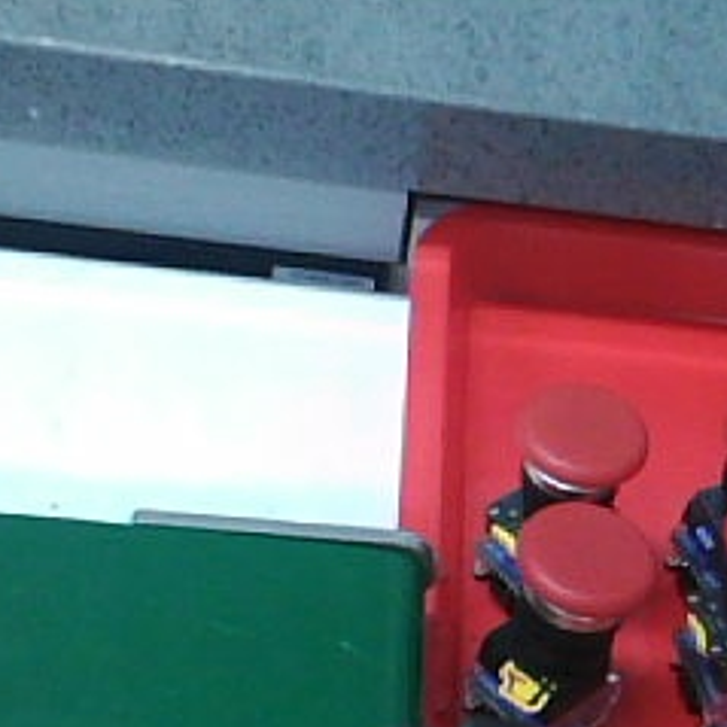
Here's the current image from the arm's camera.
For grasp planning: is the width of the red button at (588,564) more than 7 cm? No
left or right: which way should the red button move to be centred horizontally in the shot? left
